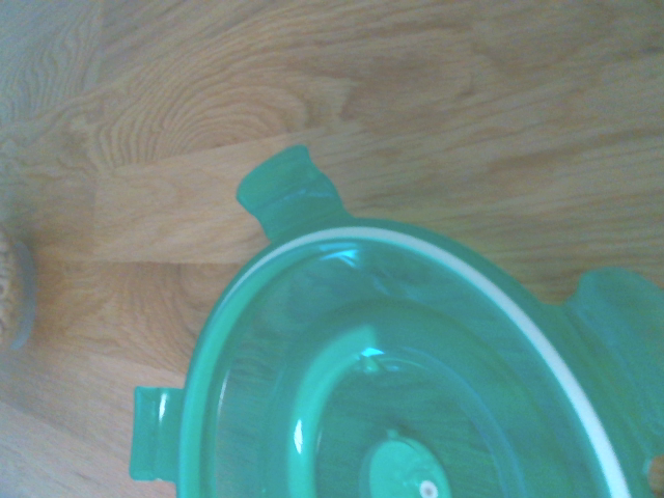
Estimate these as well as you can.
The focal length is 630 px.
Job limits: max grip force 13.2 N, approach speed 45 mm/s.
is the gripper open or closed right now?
Can't tell, no gripper fingers are clearly visible in this view.
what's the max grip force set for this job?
The max grip force is 13.2 N.
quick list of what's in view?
green plastic lid, wood-grain surface, part of a round container at the left edge
Which is the far one, the lid at (393,384) or the spot at pixel (555,213)?
the lid at (393,384)
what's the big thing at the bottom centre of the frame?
a green translucent plastic lid with clip tabs
